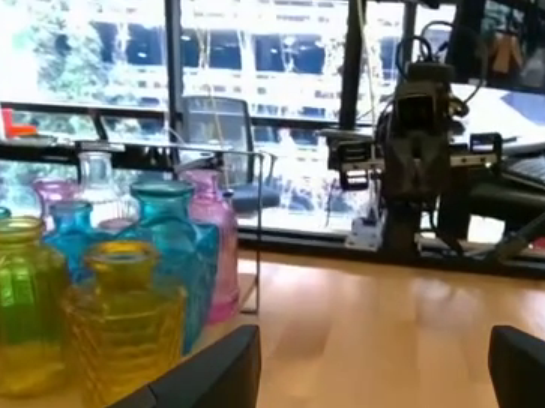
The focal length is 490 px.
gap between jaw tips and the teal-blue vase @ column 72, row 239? Around 315mm
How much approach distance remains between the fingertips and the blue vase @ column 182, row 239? Around 236mm
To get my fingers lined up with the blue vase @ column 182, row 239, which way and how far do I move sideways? 116mm left
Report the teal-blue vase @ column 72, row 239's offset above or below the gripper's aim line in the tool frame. 51mm down
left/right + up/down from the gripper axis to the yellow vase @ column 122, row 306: 135mm left, then 71mm down
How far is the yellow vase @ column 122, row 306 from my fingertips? Around 227mm
